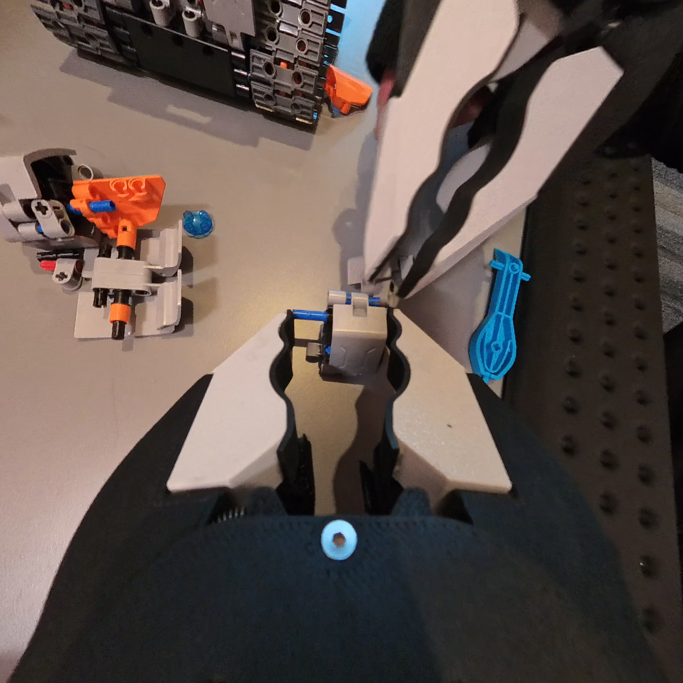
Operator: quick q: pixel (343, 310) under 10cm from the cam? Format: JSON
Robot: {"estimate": false}
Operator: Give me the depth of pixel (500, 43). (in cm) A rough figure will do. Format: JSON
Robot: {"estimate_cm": 9}
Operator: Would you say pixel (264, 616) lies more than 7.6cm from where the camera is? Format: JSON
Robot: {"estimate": false}
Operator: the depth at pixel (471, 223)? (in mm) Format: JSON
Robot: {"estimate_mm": 115}
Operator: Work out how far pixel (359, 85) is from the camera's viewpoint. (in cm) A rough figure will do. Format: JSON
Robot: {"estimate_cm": 21}
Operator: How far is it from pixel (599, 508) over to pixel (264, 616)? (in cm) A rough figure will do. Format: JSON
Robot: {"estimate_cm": 18}
